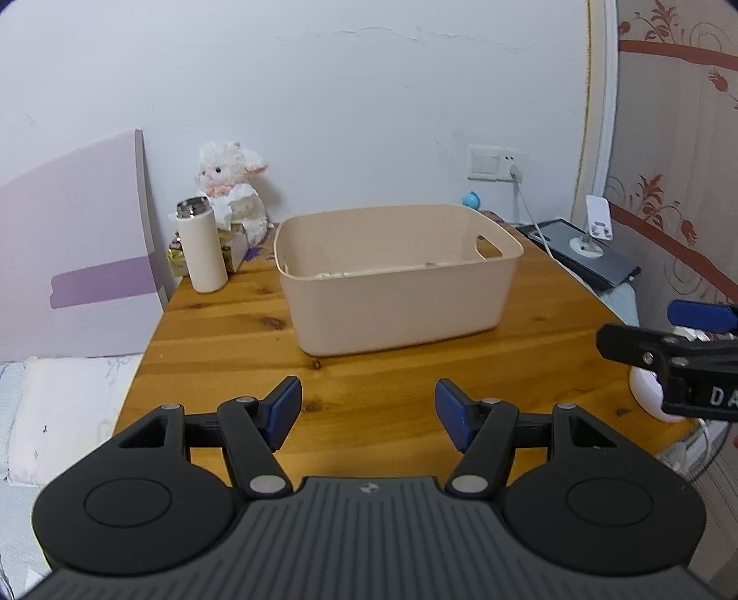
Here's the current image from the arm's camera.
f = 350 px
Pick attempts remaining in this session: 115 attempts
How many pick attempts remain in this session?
115 attempts.
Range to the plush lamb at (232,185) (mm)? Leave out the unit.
624
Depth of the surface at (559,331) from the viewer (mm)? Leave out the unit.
440
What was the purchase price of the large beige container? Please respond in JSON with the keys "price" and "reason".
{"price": null, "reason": "The price cannot be determined from the photo."}
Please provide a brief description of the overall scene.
A wooden table stands against a pale wall, with a large beige bin on it. A white cylindrical container with a dark lid and a plush toy are to the left of the bin, while a dark flat object and a wall socket with a cable are to the right. The black jaws of a gripper are visible in the foreground.
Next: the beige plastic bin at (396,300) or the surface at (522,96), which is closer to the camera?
beige plastic bin at (396,300)
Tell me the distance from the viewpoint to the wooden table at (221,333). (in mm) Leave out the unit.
448
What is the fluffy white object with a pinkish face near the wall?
A plush toy resembling a lamb.
